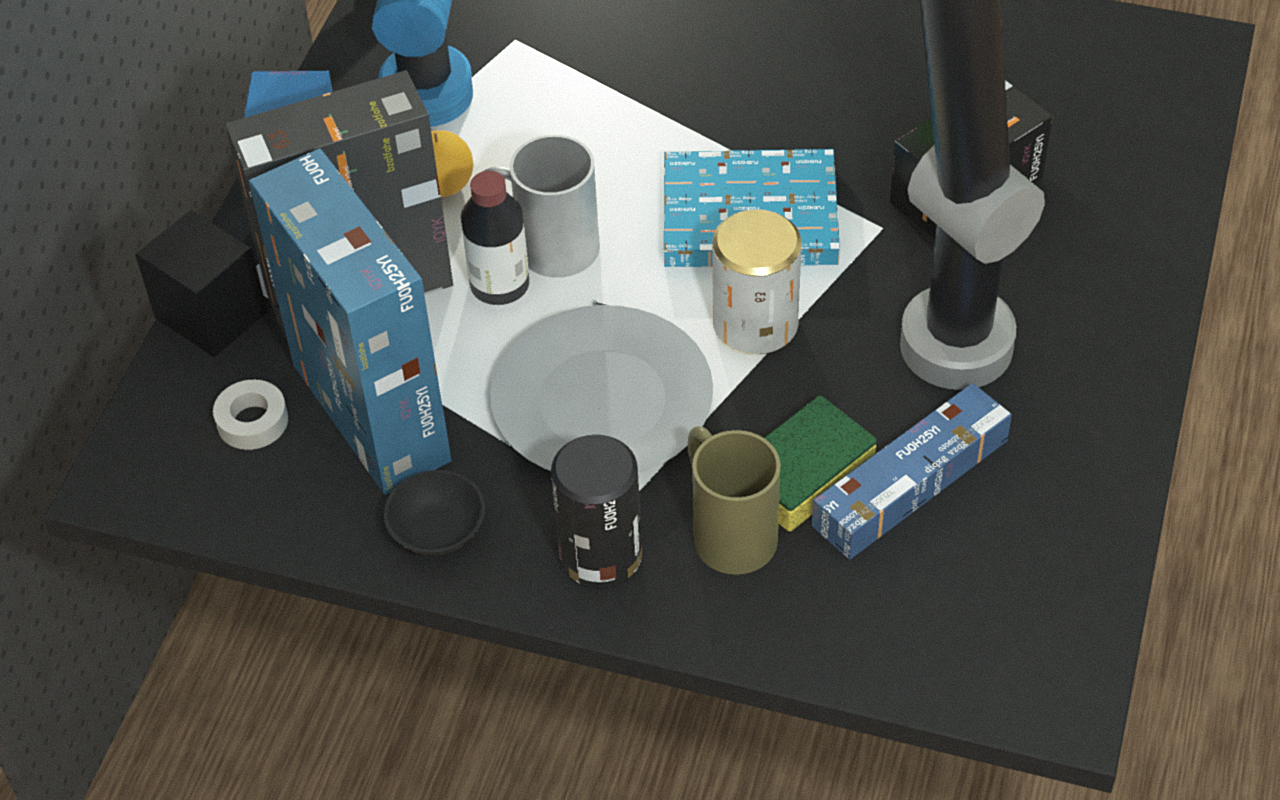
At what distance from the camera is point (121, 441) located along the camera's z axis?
1.84 m

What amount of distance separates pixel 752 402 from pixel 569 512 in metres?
0.25

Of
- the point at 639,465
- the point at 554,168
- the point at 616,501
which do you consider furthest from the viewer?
the point at 554,168

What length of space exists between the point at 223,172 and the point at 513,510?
768mm

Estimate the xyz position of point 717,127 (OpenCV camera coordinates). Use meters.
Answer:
(0.073, -0.256, 2.051)

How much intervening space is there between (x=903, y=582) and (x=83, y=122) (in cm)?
89.2

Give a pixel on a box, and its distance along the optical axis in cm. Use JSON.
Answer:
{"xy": [748, 186], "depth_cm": 196.8}

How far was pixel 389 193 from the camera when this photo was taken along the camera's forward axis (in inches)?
71.64

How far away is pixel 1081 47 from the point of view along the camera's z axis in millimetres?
2104

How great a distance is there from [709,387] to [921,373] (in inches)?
7.09

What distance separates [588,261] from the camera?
1.94 meters

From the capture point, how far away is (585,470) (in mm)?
1653

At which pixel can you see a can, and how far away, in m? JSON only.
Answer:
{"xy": [597, 510], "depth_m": 1.645}

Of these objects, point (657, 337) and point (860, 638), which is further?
point (657, 337)

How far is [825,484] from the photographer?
5.750 feet

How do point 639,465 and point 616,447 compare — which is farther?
point 639,465

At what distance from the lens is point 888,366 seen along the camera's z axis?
186.5 cm

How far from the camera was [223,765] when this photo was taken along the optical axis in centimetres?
238.6

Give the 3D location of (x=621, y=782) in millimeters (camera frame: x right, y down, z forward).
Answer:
(-20, 413, 2359)
